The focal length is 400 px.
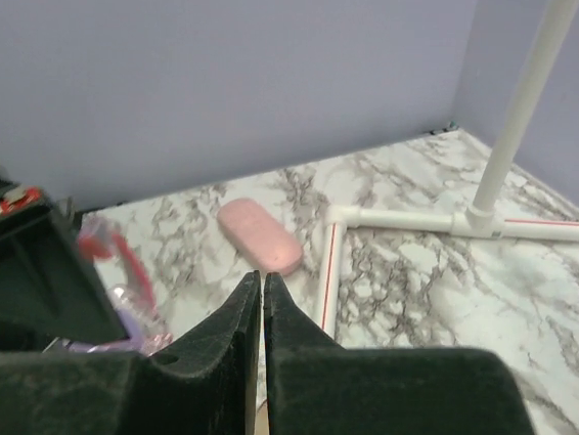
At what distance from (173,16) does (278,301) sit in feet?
1.85

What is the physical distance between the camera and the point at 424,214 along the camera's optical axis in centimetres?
55.8

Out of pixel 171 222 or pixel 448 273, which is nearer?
pixel 448 273

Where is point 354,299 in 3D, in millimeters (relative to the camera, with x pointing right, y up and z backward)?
(79, -100, -490)

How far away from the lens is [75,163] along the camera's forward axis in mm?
637

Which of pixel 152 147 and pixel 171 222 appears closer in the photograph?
pixel 171 222

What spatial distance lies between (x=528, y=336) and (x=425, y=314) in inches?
4.30

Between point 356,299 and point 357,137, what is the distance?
0.39 metres

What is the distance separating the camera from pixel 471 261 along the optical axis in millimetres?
525

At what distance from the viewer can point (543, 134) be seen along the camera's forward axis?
0.64m

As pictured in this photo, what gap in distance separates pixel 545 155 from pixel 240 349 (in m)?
0.71

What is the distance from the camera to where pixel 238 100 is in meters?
0.66

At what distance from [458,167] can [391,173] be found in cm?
11.5

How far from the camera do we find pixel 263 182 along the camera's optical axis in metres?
0.68

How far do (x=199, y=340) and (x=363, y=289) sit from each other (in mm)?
436

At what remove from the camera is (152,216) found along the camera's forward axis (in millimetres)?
629

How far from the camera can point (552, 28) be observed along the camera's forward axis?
369mm

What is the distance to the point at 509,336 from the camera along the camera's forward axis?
1.446 ft

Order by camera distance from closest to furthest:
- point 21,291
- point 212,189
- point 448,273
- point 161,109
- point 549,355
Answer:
point 21,291 → point 549,355 → point 448,273 → point 161,109 → point 212,189

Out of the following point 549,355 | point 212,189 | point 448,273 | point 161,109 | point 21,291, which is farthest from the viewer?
point 212,189

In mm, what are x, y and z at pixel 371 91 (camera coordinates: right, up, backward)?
(148, 227, -734)

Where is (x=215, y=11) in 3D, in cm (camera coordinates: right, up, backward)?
(-10.6, 29.2, -57.1)
